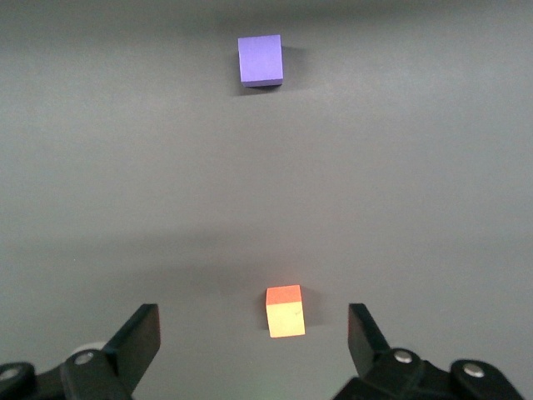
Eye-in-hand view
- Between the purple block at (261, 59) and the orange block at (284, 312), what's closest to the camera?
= purple block
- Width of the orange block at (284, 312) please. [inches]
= 2.4
